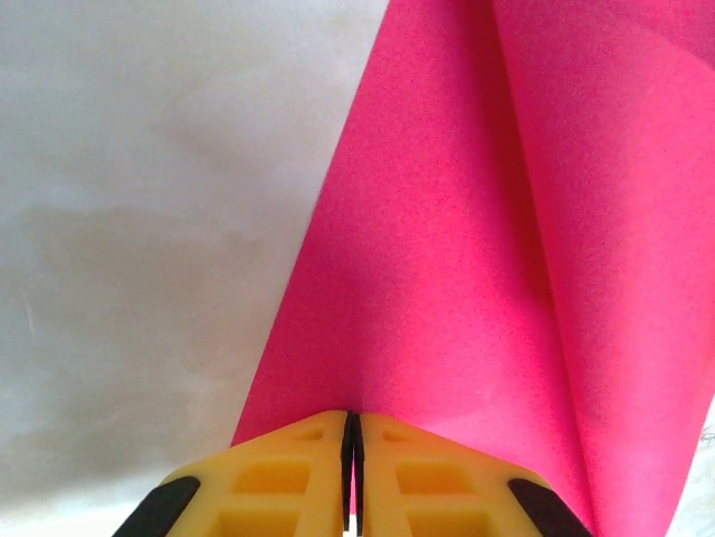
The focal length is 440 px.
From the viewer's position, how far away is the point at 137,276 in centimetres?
6.7

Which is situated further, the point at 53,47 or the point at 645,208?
the point at 645,208

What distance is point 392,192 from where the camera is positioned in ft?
0.239

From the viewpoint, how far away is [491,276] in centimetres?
8.6

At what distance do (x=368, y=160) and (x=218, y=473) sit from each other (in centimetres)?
5.3

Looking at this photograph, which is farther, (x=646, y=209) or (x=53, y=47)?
(x=646, y=209)

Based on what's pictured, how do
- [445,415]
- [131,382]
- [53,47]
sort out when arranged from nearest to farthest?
[53,47], [131,382], [445,415]

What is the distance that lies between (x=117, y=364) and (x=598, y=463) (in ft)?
0.398

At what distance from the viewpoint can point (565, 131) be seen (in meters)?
0.075

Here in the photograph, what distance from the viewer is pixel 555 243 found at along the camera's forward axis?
3.38 inches

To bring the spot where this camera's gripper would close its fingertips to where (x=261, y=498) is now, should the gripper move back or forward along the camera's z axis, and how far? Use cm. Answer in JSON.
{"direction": "back", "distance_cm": 3.5}

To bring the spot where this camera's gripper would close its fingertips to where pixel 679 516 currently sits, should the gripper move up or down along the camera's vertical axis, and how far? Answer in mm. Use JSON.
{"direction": "down", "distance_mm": 57}

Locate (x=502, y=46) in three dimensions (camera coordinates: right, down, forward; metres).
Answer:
(0.023, -0.035, 0.067)

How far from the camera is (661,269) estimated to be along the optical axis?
3.65 inches

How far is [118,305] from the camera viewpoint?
68mm

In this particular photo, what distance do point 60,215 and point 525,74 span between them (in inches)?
2.87

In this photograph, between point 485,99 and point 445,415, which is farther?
point 445,415

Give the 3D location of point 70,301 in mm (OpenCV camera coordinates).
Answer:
(-42, 4, 66)

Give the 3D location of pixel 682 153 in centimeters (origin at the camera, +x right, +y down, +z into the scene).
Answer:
(6.4, -2.3, 8.4)

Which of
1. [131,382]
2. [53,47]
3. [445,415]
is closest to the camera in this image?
[53,47]

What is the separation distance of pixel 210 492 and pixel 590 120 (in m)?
0.085

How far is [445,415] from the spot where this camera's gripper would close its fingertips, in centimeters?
2.1

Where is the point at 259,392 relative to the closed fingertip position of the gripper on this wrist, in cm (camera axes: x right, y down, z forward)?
(-1.8, -1.2, -1.1)

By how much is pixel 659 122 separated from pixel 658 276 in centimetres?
3.3

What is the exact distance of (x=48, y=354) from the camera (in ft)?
0.223

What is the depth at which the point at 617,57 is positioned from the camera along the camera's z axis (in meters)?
0.072

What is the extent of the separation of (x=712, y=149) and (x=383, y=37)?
72 millimetres
